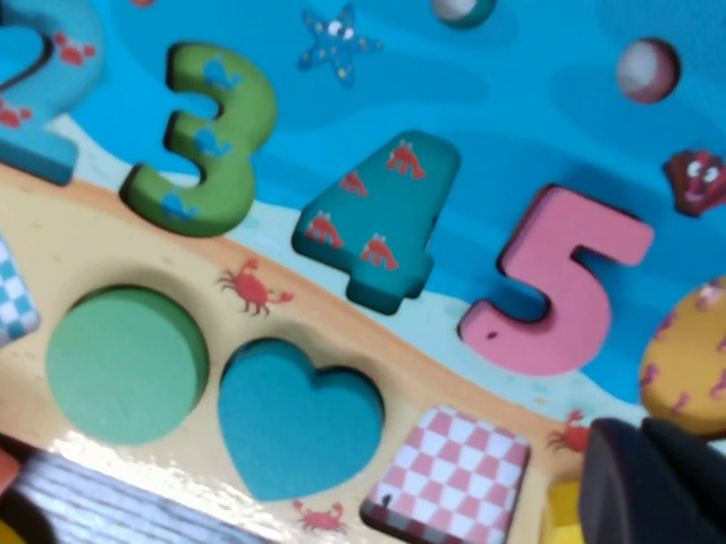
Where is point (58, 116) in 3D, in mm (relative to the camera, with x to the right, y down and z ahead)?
(-61, -34, 144)

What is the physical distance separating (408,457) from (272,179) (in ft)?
0.229

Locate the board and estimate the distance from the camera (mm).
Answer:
(545,101), 136 mm

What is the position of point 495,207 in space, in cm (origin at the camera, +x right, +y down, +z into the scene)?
(2.9, -1.5, 14.0)

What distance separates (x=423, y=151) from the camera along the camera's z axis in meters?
0.140

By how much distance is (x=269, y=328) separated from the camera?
0.491ft

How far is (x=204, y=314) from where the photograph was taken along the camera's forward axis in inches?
5.91

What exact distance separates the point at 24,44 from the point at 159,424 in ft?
0.275

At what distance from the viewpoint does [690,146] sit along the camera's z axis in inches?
5.33

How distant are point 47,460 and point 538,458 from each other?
0.116 m

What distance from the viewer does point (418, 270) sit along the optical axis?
147 mm

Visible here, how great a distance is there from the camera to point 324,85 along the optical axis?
0.138 m

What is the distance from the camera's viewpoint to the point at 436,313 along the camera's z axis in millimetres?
145

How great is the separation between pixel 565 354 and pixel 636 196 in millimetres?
35

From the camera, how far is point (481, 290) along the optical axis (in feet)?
0.471
